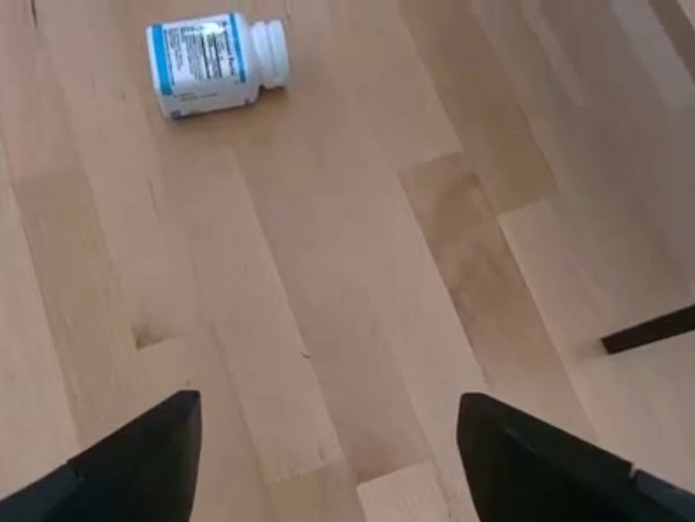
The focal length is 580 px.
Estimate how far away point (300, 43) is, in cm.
38.8
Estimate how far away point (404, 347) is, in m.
0.341
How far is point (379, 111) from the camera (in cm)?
37.6
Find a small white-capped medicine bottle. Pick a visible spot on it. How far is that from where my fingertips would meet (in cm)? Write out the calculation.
Where the fingertips would meet: pixel (335, 414), depth ~ 10.9 cm
Small white-capped medicine bottle: pixel (220, 58), depth ~ 34.1 cm
Forward = object depth - fingertip depth = 34.1 - 10.9 = 23.2 cm
Right of the fingertips ~ -4.6 cm
Down from the fingertips ~ -17.2 cm
Straight-line distance = sqrt(forward**2 + right**2 + down**2) = sqrt(23.2**2 + (-4.6)**2 + (-17.2)**2) = 29.2 cm
